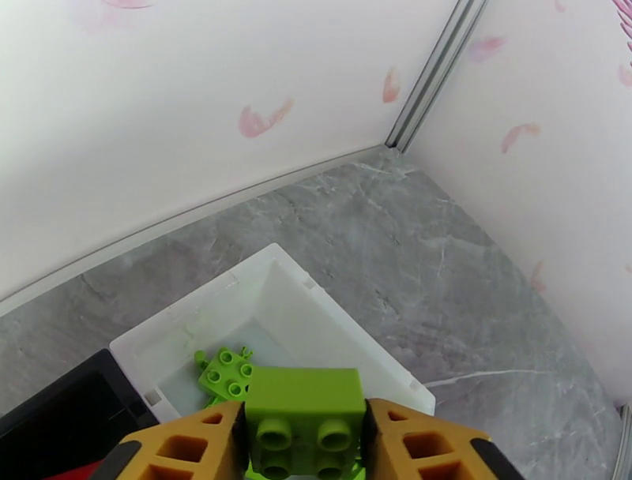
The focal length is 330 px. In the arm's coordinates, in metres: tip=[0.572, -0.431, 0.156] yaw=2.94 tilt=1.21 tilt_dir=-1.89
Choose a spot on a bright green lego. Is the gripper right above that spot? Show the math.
Bright green lego: pixel (303, 412)
Where the gripper would land: (314, 412)
Gap right in the image: about -0.008 m
Gap up in the image: about -0.004 m
Image right, in the arm's axes = (cos(yaw), sin(yaw)) = (cos(2.94), sin(2.94)) = (-0.980, 0.200)
Image up, in the arm's axes = (-sin(yaw), cos(yaw)) = (-0.200, -0.980)
Move = gap right * image right + gap up * image up = -0.008 * (-0.980, 0.200) + (-0.004) * (-0.200, -0.980) = (0.009, 0.002) m
Goal = tip + move = (0.572, -0.431) + (0.009, 0.002) = (0.581, -0.429) m
Length of the move = sqrt(0.009^2 + 0.002^2) = 0.009 m
Lined up (within 0.02 m)? 0.009 < 0.02, so yes
